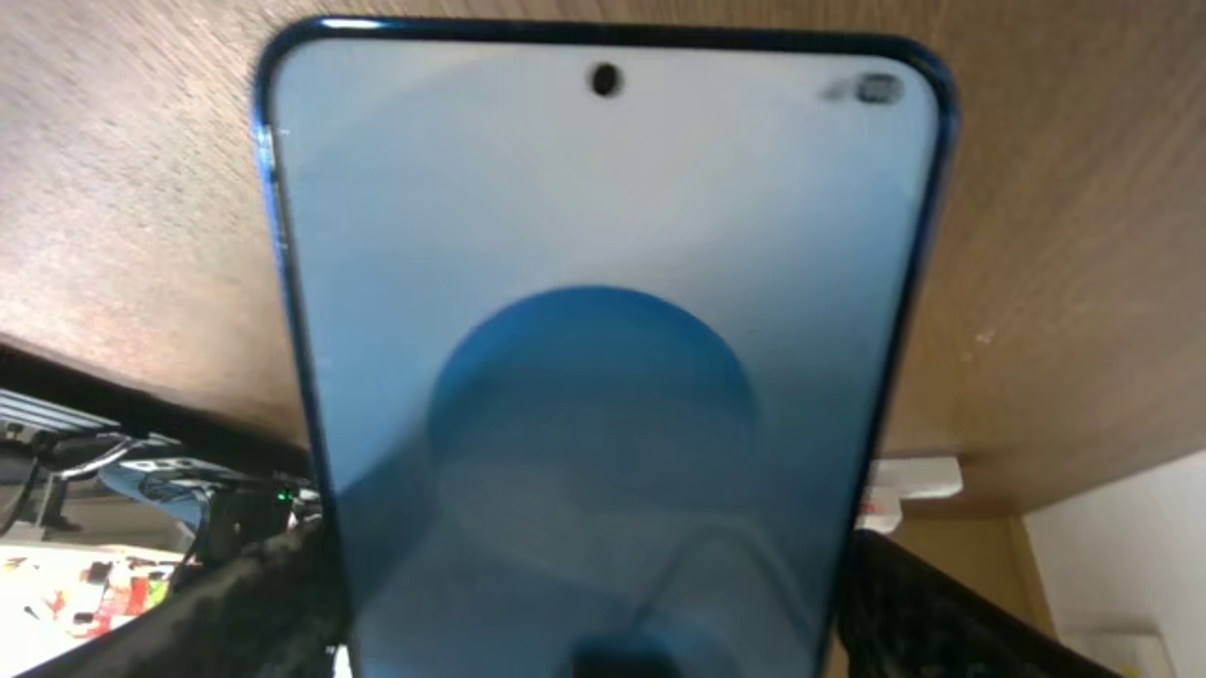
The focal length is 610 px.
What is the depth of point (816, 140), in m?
0.063
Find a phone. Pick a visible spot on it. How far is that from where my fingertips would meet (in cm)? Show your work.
Where the fingertips would meet: at (598, 556), depth: about 9.5 cm
Phone: at (605, 209), depth: about 6.6 cm
Forward = object depth - fingertip depth = 6.6 - 9.5 = -2.9 cm
Right of the fingertips: about 0.1 cm
Down from the fingertips: about -4.8 cm
Total distance = sqrt(forward^2 + right^2 + down^2) = sqrt((-2.9)^2 + 0.1^2 + (-4.8)^2) = 5.6 cm
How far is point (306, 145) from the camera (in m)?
0.063
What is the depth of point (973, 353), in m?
0.312
